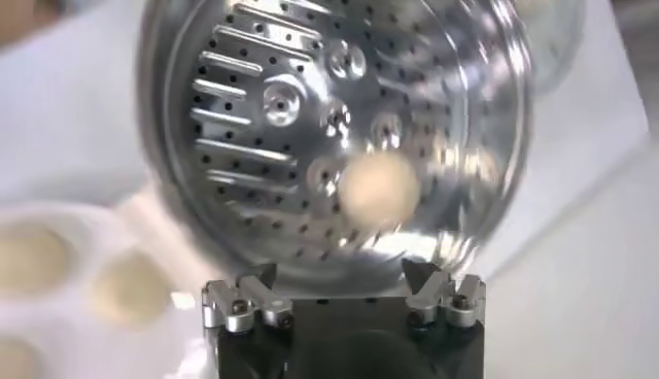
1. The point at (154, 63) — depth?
20.2 cm, roughly.
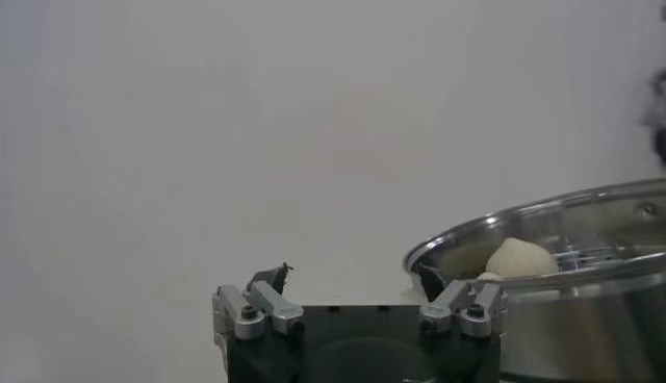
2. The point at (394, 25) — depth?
69.4 cm, roughly.
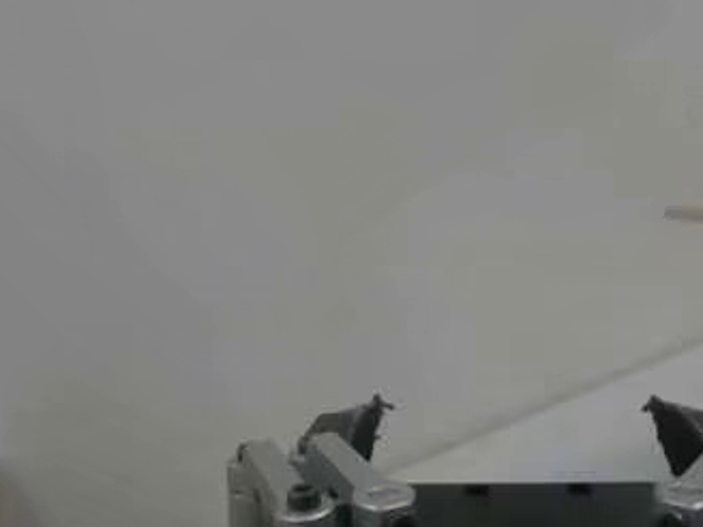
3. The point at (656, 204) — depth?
62.3 cm, roughly.
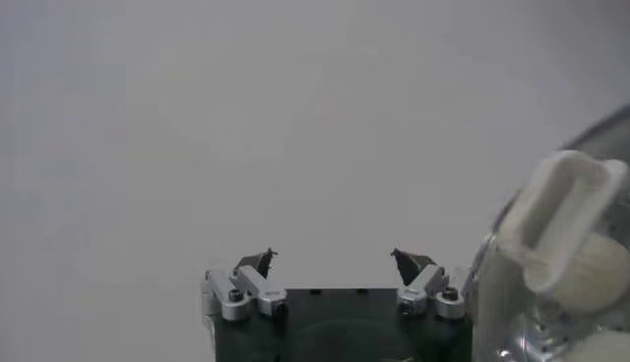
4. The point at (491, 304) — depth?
32.4 cm, roughly.
